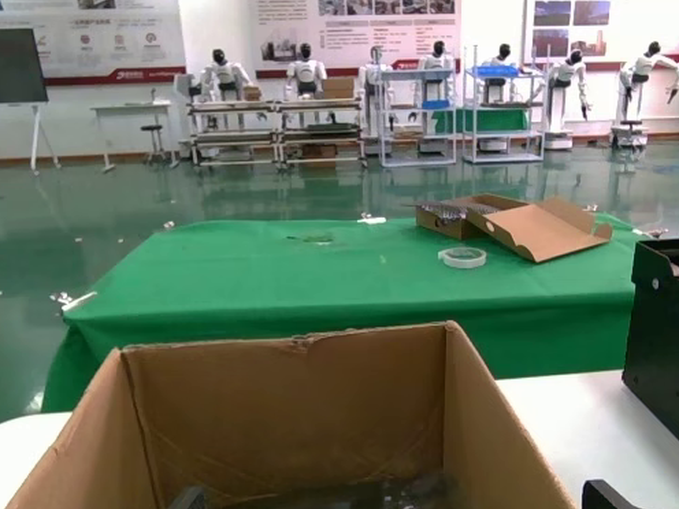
Would the spot at (311, 114) be more than 50 feet from the camera in this shot? Answer in JSON.
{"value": false}
What is the distance between the spot at (164, 51) and the spot at (134, 185), measured point to point? (in feet) Answer in JSON.
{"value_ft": 6.1}
I want to know how far the spot at (399, 14) is from the spot at (311, 114). (in feet) Answer in JSON.
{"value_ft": 5.9}
How far from the camera would you say the spot at (182, 12) is? (in feet) Answer in JSON.
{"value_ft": 22.3}
How far off is the spot at (140, 88) from whoever took this picture? (in feet) Answer in JSON.
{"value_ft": 22.9}
Give the depth of the spot at (164, 51) relative to the camera. (in feet) Answer in JSON.
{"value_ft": 22.5}
How far back from the lens is the spot at (399, 14)? (in feet) Answer in JSON.
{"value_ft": 23.2}
